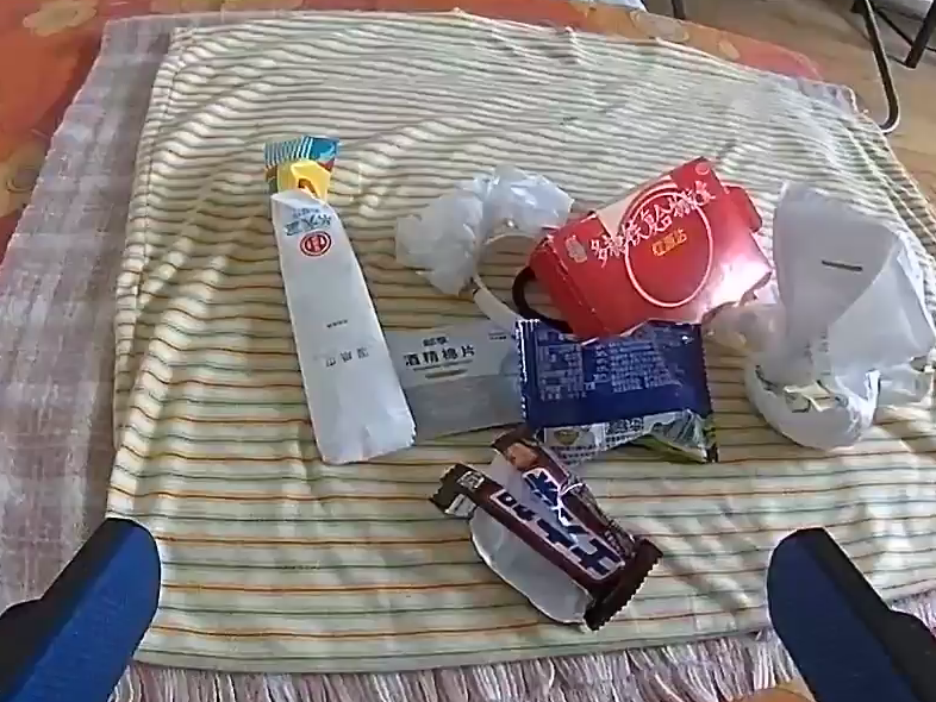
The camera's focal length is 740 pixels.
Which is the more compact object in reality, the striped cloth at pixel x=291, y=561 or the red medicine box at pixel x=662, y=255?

The red medicine box.

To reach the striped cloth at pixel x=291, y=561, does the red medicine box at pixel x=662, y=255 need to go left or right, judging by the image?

Left.

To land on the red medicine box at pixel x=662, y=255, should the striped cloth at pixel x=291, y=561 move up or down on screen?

Up.

